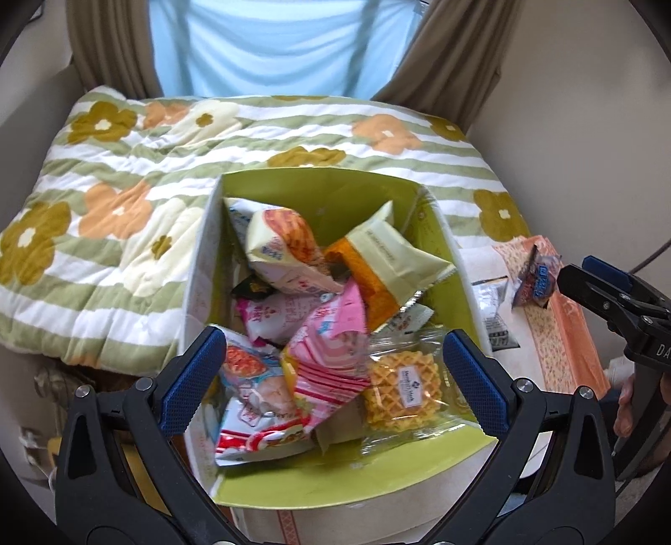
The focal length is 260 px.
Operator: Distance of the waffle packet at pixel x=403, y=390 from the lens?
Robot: 21.4 centimetres.
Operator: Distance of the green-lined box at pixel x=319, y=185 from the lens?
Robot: 29.4 centimetres.
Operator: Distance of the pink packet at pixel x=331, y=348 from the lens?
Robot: 16.2 centimetres.
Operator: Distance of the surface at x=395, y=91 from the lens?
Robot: 108.8 centimetres.
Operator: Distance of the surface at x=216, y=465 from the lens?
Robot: 13.8 centimetres.
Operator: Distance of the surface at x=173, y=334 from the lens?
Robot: 40.9 centimetres.
